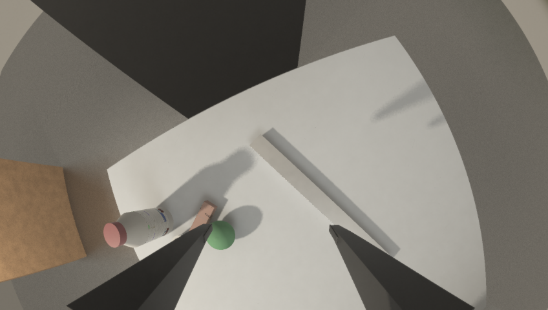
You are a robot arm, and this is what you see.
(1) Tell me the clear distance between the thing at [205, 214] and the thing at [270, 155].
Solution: Approx. 100 mm
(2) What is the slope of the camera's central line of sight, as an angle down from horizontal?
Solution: Approx. 83°
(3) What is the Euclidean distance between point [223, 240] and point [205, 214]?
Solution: Approx. 51 mm
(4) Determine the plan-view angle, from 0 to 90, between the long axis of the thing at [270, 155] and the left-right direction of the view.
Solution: Approx. 43°
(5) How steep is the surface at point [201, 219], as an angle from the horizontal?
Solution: Approx. 0°
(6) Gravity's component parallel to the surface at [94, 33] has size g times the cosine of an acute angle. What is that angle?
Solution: Approx. 0°
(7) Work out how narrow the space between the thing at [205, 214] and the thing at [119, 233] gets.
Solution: Approx. 34 mm
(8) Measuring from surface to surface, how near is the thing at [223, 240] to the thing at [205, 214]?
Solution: Approx. 6 mm
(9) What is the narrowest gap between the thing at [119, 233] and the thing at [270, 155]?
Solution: Approx. 170 mm
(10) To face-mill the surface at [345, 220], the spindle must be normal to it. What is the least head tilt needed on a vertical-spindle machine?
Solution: Approx. 0°
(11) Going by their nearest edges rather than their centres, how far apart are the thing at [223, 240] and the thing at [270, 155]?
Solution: Approx. 101 mm
